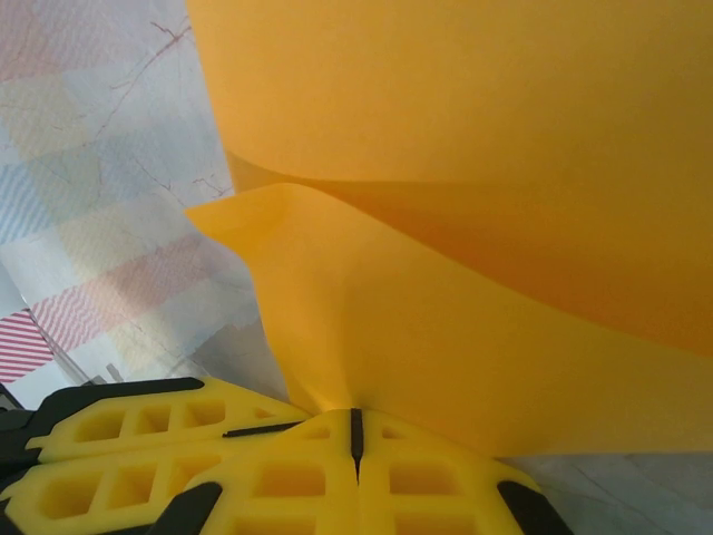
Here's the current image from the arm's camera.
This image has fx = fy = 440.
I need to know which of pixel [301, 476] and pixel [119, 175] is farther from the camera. Farther: pixel [119, 175]
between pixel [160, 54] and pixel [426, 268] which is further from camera Pixel [160, 54] is further away.
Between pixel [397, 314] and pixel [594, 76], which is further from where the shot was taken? Pixel [397, 314] lies farther out.
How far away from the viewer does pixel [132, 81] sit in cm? It's 9.6 cm away.
